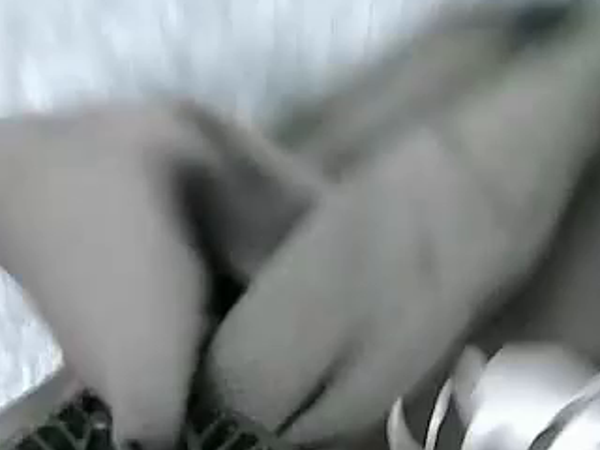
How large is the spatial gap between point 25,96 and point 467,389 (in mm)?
127

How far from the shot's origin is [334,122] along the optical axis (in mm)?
202

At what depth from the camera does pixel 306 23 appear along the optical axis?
211mm

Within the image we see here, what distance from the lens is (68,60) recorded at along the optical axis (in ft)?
0.672

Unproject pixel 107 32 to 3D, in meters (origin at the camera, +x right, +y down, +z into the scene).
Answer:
(-0.047, -0.047, 0.206)

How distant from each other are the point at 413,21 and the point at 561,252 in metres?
0.064

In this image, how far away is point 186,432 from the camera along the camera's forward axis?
0.392 ft

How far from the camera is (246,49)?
0.686 feet

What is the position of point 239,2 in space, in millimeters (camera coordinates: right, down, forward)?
(-15, -54, 209)

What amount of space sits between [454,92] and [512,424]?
0.078 metres

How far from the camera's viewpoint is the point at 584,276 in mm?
205

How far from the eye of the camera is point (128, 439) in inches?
4.66

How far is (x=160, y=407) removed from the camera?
0.120 meters

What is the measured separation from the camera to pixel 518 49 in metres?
0.214

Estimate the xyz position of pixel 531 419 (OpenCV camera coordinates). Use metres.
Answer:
(0.053, 0.045, 0.204)
